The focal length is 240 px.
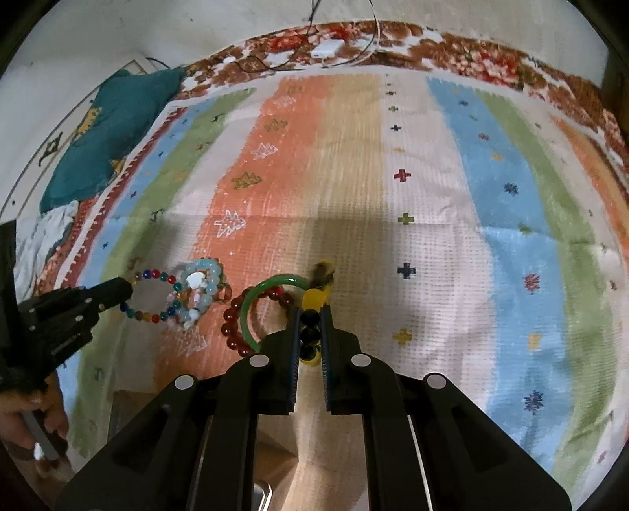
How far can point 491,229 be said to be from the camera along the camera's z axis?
0.20 meters

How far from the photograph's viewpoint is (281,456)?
0.14m

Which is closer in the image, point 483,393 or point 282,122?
point 483,393

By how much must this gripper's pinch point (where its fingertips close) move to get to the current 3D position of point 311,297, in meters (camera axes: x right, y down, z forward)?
(-0.002, -0.013, 0.009)

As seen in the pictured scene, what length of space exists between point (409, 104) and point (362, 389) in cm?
42.4

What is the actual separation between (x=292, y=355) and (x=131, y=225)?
1.265 ft

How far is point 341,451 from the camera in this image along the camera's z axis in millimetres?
139

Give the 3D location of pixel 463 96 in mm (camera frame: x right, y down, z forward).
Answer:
(296, -317, 329)

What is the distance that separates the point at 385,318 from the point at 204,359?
16.7cm

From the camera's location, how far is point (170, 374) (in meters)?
0.19

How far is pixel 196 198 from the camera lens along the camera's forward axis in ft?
0.99

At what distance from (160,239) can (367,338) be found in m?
0.28

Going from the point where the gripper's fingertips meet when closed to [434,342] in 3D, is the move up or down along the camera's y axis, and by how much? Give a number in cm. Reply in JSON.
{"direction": "down", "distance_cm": 3.2}

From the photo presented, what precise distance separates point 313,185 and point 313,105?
0.21m

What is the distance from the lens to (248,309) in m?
0.20

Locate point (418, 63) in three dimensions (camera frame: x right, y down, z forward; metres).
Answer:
(0.261, -0.483, 0.413)

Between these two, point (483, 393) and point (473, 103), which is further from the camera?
point (473, 103)

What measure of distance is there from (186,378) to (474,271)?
225mm

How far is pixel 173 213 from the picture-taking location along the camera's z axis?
0.977 ft

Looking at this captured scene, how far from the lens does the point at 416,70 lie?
0.40 metres

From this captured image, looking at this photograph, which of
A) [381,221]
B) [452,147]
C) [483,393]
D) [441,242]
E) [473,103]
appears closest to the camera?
[483,393]

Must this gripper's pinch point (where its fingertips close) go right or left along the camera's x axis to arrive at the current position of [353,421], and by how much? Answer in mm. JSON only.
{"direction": "right", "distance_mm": 29}

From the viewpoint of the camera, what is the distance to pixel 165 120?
1.701 ft

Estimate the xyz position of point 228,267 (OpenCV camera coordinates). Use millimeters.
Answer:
(-88, 11, 240)

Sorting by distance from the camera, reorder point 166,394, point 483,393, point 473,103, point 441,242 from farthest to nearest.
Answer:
point 473,103
point 441,242
point 483,393
point 166,394

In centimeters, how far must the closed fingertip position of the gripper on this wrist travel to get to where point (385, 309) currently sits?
8.5

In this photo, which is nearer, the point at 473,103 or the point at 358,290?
the point at 358,290
